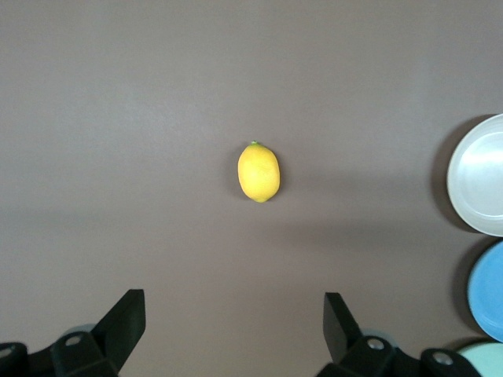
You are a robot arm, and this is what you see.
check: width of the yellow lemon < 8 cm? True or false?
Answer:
true
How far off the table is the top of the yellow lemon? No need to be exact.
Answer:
Its top is 5 cm up.
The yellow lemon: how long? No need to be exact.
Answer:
Around 9 cm, longest side.
